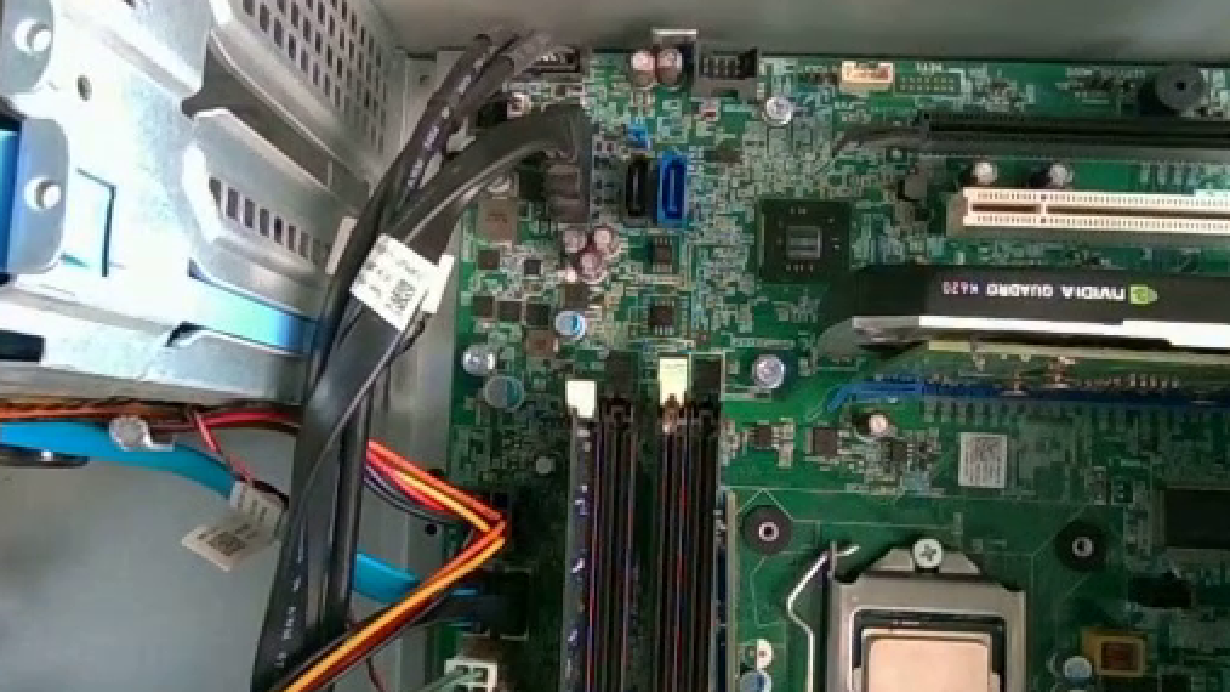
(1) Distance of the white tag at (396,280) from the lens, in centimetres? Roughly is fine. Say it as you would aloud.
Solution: Seventeen centimetres
